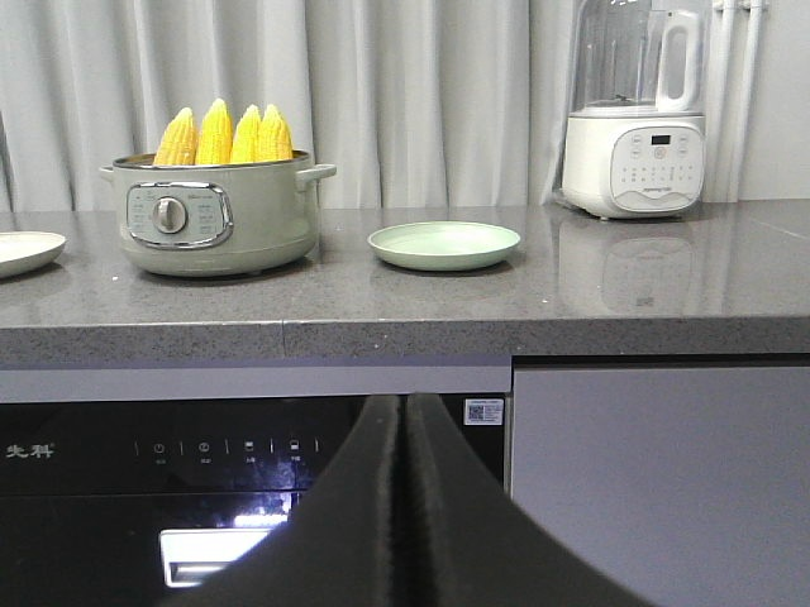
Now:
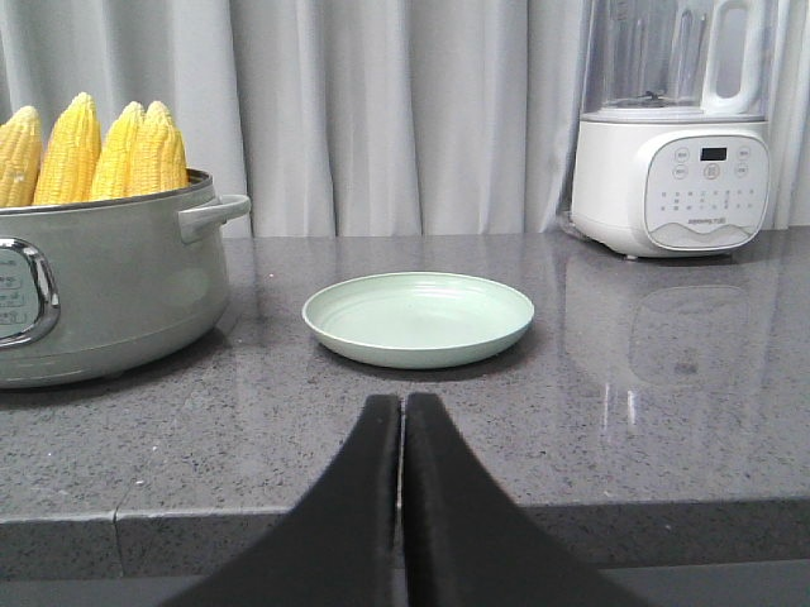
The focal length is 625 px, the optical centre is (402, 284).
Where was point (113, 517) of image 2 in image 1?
[281, 323]
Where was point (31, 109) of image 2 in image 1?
[188, 109]
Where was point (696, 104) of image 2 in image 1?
[652, 104]
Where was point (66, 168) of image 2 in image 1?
[214, 148]
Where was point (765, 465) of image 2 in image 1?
[641, 307]
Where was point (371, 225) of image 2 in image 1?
[408, 199]
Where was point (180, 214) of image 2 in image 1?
[296, 173]
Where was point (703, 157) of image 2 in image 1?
[653, 142]
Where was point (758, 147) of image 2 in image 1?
[695, 135]
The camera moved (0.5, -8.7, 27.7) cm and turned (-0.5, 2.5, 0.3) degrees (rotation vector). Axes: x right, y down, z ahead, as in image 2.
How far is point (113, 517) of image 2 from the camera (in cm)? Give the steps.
In image 1: (281, 323)
Lens distortion: small
With the camera's turn undone = (281, 323) rotated by (0.5, -2.5, -0.3) degrees = (253, 319)
Shift in y = 319 - 517 = -198 px
Pixels from centre = 319 - 284 = 35 px
Depth = (focal length · move down - pixels from centre · move ahead) / shift = (625 · (-8.7) - 35 · 27.7) / (-198) = (-5437.5 - 969.5) / (-198) = -6407 / (-198) = 32.4 cm
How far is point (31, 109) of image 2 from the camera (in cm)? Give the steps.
In image 1: (188, 109)
Lens distortion: small
With the camera's turn undone = (188, 109) rotated by (0.5, -2.5, -0.3) degrees = (156, 101)
Shift in x = 156 - 31 = 125 px
Pixels from centre = 156 - 402 = -246 px
Depth = (focal length · move right - pixels from centre · move ahead) / shift = (625 · 0.5 - (-246) · 27.7) / 125 = (312.5 - (-6814.2)) / 125 = 7126.7 / 125 = 57.0 cm
